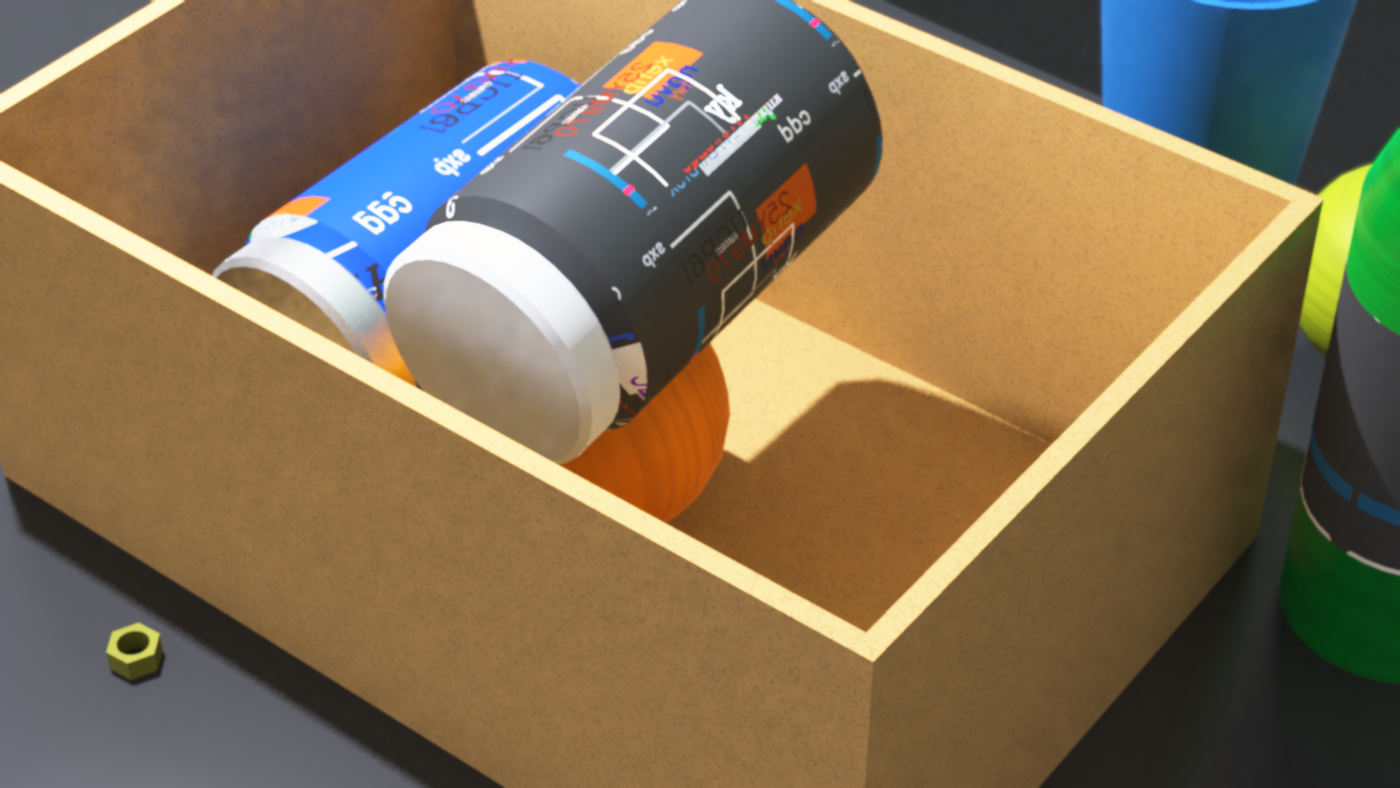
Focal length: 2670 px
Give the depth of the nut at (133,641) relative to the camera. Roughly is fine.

That's 72 centimetres.

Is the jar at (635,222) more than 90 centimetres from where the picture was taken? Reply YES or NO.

NO

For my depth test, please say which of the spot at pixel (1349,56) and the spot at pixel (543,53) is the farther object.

The spot at pixel (1349,56), by depth.

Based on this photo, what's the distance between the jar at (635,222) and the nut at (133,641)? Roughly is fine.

Somewhere around 19 centimetres.

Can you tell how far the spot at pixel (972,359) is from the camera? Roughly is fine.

Somewhere near 78 centimetres.

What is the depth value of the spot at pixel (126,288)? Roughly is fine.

It's about 67 centimetres away.

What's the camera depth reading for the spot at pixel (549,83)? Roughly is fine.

I'd say 78 centimetres.

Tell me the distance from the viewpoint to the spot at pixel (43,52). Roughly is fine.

The camera is 94 centimetres from the spot at pixel (43,52).

